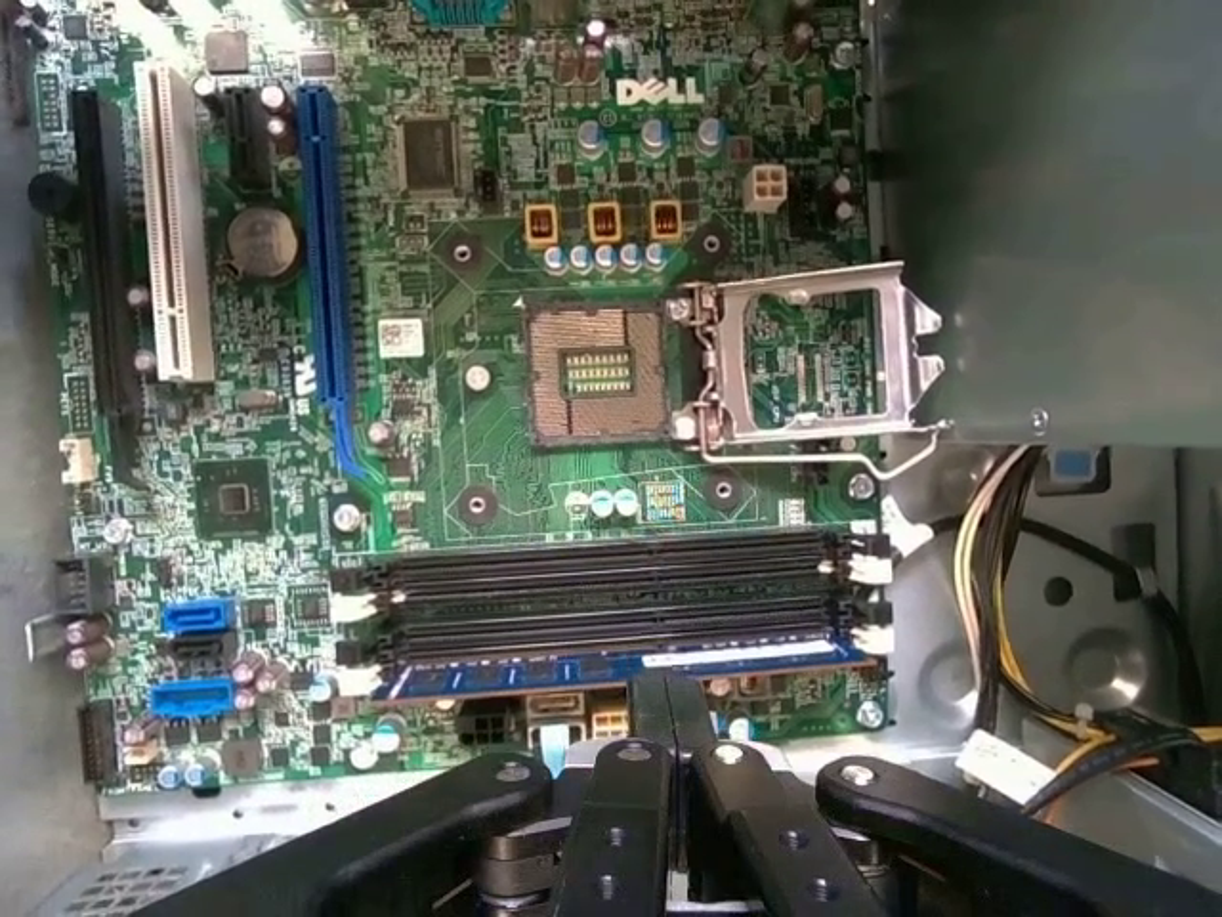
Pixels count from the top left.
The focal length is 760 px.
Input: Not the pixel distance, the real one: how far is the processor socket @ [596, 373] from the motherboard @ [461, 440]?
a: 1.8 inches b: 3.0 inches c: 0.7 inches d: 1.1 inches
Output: a
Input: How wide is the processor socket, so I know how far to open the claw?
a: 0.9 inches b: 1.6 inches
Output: b
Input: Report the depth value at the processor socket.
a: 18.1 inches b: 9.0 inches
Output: b
